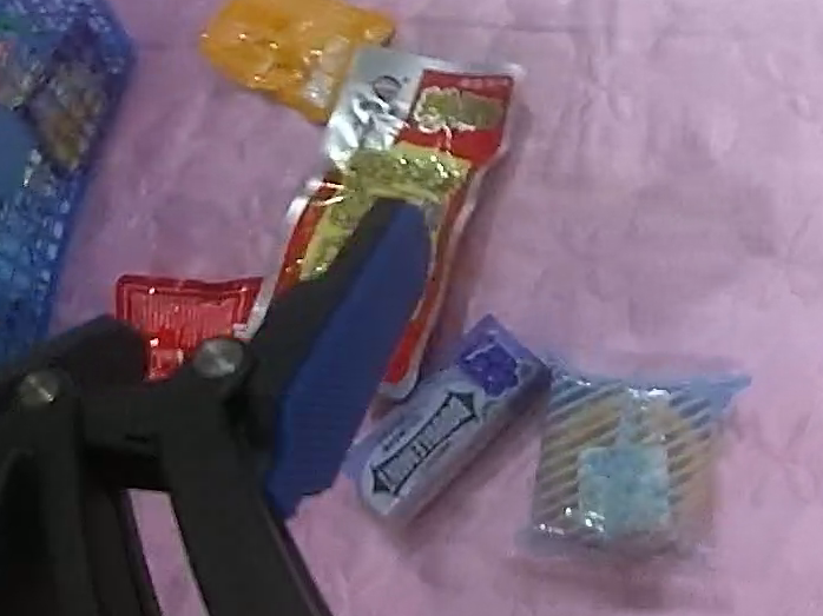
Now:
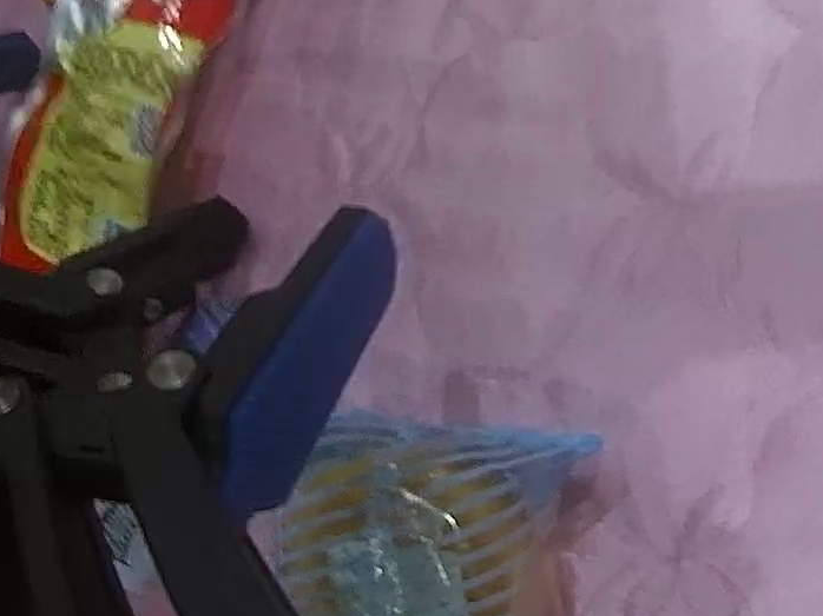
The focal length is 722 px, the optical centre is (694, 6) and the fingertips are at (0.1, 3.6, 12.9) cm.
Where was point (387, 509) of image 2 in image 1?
[630, 424]
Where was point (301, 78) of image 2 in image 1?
[546, 188]
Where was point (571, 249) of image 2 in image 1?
[725, 286]
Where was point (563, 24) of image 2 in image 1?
[717, 161]
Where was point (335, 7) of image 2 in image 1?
[567, 146]
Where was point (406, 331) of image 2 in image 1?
[622, 334]
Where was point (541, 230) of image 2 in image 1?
[707, 276]
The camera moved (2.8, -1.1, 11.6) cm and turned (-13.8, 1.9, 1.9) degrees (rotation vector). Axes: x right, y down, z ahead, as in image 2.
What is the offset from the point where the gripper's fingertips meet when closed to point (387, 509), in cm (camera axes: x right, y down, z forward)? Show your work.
Match in image 1: (630, 424)
Lens distortion: too large to triangulate
Depth by eye ≈ 8.9 cm
Right of the camera ≈ -5.0 cm
Down from the camera ≈ 8.2 cm
Offset = (right, down, depth) − fingertips = (-5.0, 8.2, 8.9) − (0.1, 3.6, 12.9) = (-5.1, 4.6, -4.0) cm
Would the fingertips close on that exact spot? no
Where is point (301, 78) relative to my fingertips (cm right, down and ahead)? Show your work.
Match in image 1: (546, 188)
Lens distortion: too large to triangulate
Depth by eye ≈ 14.6 cm
Right of the camera ≈ -8.9 cm
Down from the camera ≈ 1.6 cm
Offset = (right, down, depth) − fingertips = (-8.9, 1.6, 14.6) − (0.1, 3.6, 12.9) = (-9.0, -2.0, 1.7) cm
Would the fingertips close on that exact spot? no
